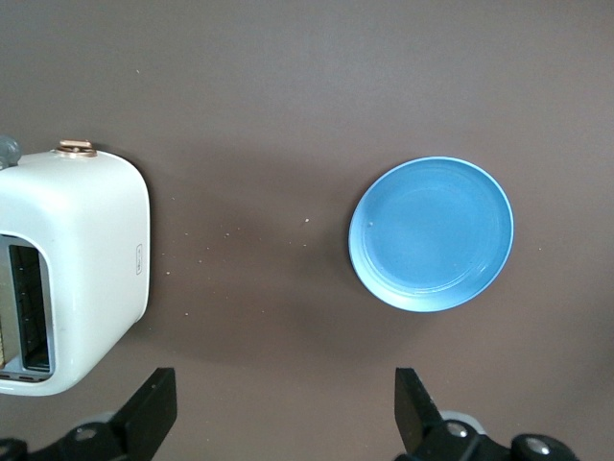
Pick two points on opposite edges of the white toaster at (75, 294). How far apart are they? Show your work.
Physical size: about 24.8 cm
Endpoints: (75, 144), (75, 384)
Size in the image = 384 - 144 = 240 px
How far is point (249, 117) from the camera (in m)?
0.433
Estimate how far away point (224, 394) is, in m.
0.556
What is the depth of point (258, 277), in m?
0.496
